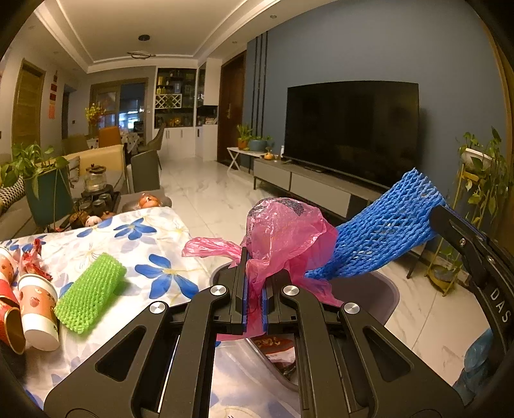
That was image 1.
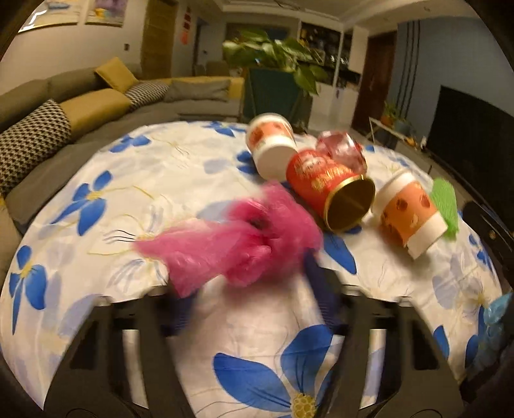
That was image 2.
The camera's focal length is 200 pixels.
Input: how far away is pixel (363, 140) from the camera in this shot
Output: 2756 mm.
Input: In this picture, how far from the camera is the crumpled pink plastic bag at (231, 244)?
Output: 96 mm.
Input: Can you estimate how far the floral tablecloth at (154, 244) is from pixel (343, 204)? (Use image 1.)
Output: 1322 mm.
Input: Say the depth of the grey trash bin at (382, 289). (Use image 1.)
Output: 246 mm.
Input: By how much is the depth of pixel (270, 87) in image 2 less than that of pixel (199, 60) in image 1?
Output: 3161 mm.
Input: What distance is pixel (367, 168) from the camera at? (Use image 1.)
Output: 1357 mm.
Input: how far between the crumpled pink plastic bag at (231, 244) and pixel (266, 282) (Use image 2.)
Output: 51 mm.
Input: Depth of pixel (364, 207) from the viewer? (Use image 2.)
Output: 181 mm.
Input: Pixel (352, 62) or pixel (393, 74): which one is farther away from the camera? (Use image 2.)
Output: Pixel (352, 62).
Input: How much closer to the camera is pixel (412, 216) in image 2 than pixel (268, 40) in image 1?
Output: 2009 mm.
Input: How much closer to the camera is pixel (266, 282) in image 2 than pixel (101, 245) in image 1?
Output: 140 mm.
